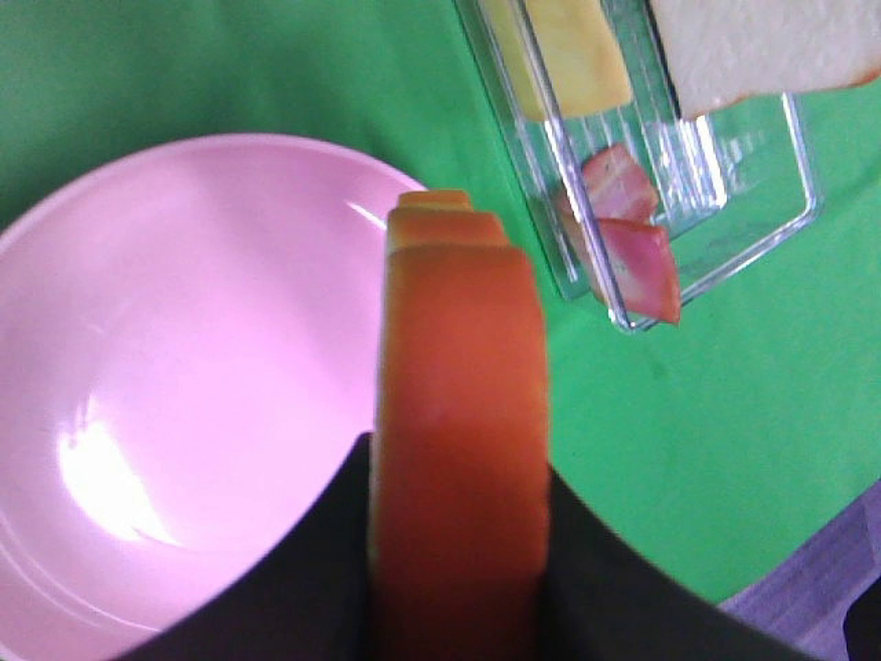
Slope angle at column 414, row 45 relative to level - 0°
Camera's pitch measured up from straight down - 28°
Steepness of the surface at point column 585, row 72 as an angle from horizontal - 89°
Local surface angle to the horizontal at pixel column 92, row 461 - 15°
